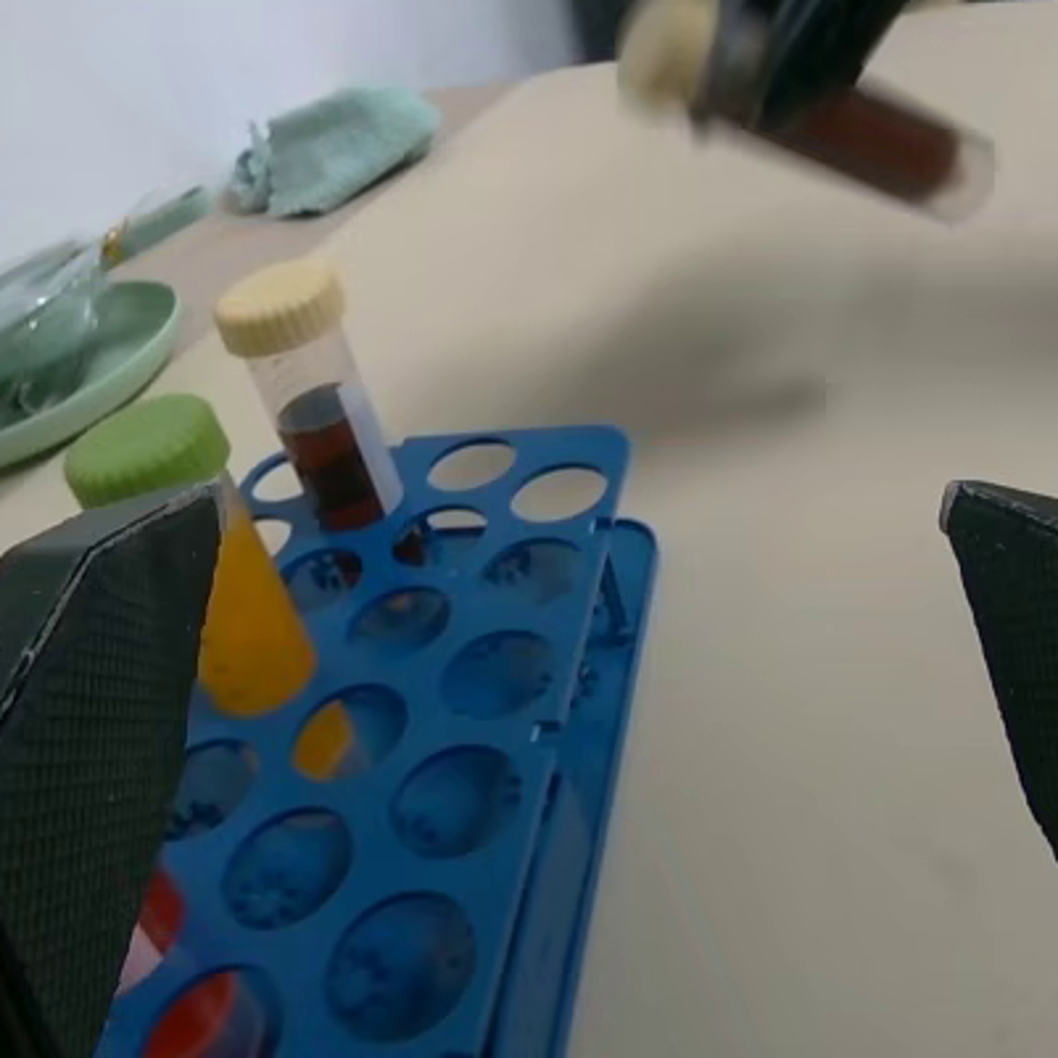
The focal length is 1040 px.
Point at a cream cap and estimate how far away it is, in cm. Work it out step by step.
Location: (286, 304)
Endpoints: (219, 334), (338, 283)
Size in the image = sqrt((338 - 219)**2 + (334 - 283)**2) = 129 px
Real size ~ 3.3 cm
Distance from the camera = focal length * real size / size in the image = 1040 * 3.3 / 129 = 26.6 cm
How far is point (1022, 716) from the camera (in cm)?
8.7
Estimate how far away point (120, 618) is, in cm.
7.6
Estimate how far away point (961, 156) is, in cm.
33.6
